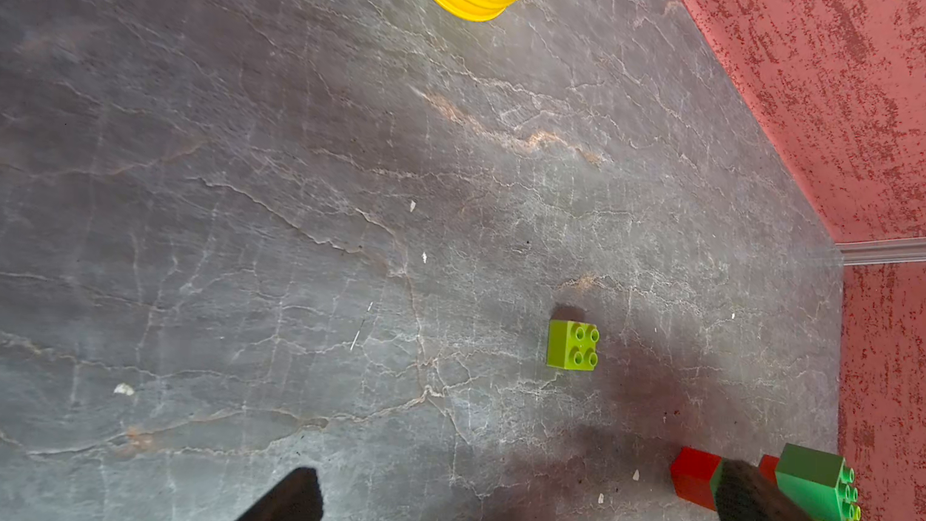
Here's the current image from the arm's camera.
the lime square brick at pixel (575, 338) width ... 3.6 centimetres
